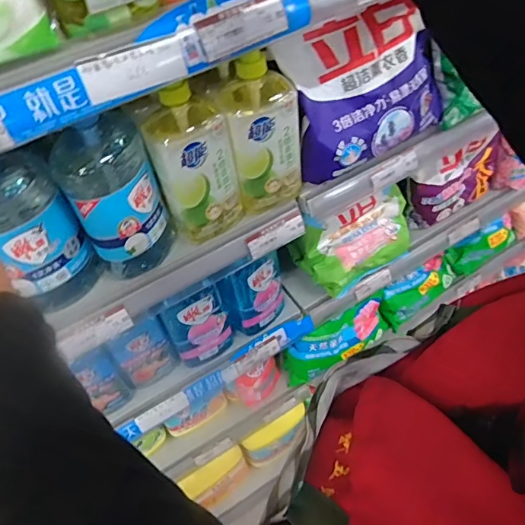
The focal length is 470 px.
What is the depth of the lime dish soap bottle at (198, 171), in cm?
60.8
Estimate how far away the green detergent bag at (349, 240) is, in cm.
92.2
